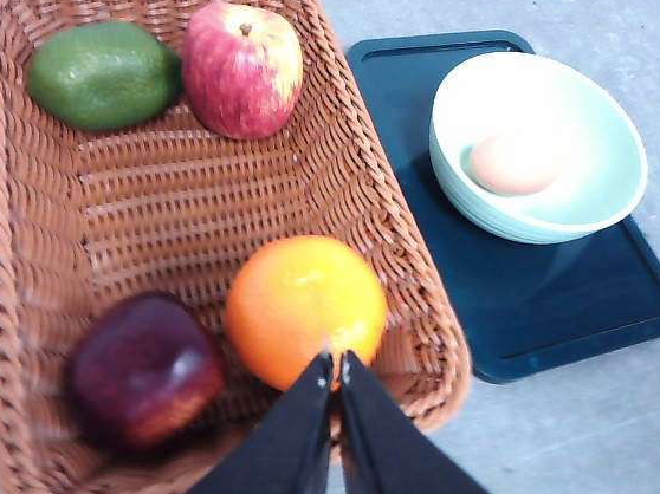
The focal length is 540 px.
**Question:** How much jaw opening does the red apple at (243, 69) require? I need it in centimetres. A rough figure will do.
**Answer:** 7cm

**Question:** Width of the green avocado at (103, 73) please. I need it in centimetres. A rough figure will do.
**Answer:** 6cm

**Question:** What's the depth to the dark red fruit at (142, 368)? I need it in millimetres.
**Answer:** 216mm

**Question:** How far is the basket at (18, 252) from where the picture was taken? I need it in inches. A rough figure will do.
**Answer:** 9in

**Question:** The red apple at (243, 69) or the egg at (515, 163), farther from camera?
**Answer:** the egg

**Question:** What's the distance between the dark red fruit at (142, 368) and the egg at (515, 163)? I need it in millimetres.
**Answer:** 274mm

